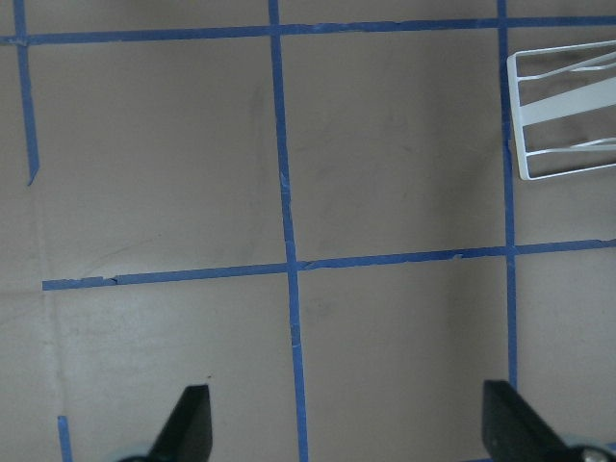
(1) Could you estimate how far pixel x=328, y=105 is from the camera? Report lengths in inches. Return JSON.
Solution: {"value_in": 18.0}
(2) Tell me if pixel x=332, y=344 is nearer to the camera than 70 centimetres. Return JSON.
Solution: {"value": true}
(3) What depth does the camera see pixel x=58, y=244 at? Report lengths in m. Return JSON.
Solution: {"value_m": 0.444}
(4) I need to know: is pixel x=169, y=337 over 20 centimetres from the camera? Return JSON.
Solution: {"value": true}
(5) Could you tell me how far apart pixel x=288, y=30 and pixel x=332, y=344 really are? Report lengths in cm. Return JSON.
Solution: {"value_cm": 32.8}
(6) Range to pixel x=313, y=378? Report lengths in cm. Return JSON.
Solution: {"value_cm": 47.9}
